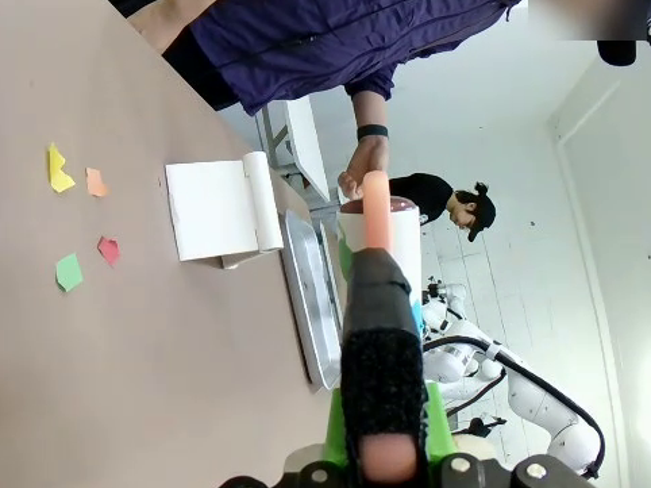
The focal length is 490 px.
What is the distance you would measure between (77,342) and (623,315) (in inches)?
147.32

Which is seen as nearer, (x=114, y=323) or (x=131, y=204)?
(x=114, y=323)

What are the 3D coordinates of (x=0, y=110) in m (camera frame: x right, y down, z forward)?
(-0.203, -0.087, 0.251)

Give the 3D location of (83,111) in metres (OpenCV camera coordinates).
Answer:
(-0.193, -0.108, 0.349)

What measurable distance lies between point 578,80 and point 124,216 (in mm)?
3665

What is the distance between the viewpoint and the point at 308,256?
1160 millimetres

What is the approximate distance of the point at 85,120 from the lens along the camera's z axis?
13.82 inches

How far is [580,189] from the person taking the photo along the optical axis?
11.814ft

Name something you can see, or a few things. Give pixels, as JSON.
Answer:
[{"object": "white-and-salmon lint roller", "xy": [404, 241]}]

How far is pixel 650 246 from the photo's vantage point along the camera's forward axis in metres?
2.61

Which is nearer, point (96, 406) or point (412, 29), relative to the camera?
point (96, 406)

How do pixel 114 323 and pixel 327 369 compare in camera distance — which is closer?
pixel 114 323

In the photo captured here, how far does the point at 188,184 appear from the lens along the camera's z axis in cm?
49.6

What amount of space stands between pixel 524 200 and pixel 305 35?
147.78 inches

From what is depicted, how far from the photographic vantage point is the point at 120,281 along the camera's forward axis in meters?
0.36

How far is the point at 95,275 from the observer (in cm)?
32.8

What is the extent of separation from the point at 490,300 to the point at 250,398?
383.3cm

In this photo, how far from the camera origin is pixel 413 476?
0.10 metres
